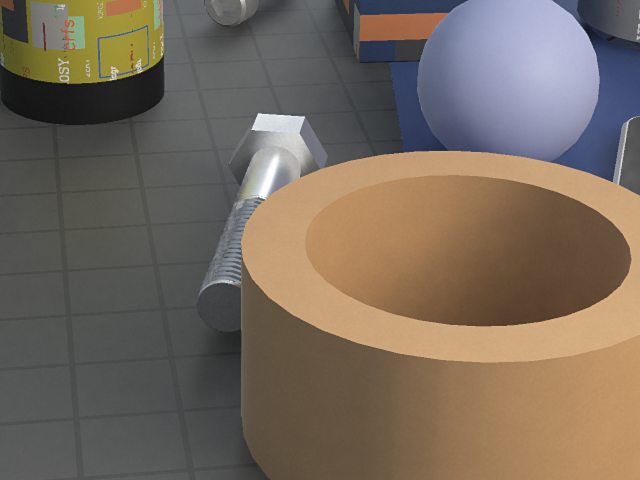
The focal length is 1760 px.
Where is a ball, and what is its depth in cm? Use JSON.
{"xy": [508, 79], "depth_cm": 52.3}
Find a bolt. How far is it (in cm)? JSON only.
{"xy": [259, 174], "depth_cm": 50.8}
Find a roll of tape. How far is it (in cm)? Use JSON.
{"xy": [449, 267], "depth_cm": 45.6}
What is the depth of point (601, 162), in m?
0.57
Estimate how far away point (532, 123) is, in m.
0.53
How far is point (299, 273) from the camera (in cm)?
39.6
